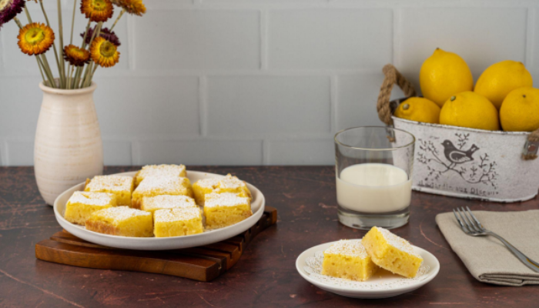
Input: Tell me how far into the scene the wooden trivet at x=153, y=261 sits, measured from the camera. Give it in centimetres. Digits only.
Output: 86
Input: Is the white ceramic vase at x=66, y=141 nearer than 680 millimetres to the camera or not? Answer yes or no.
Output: No
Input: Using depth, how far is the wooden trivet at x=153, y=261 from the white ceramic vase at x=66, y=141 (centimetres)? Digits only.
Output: 23
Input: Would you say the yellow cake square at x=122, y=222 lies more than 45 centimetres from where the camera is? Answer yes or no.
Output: Yes
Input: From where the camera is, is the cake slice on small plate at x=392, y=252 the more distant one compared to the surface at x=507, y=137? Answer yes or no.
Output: No
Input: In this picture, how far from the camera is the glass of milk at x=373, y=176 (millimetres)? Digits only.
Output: 953
